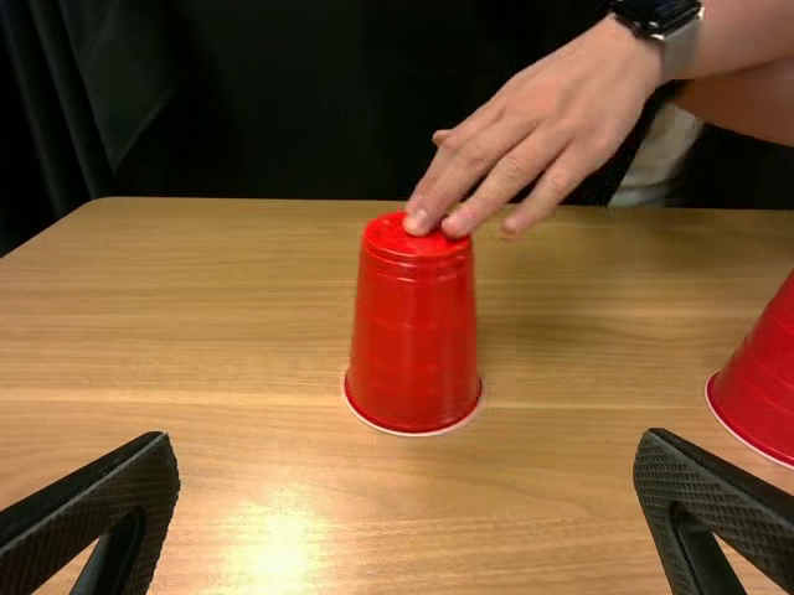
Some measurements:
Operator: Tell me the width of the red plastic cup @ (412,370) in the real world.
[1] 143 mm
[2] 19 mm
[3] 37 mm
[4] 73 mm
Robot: [4]
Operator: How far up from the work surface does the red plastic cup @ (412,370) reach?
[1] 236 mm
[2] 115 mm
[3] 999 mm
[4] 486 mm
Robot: [2]
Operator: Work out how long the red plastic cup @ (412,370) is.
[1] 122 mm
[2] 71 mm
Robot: [1]
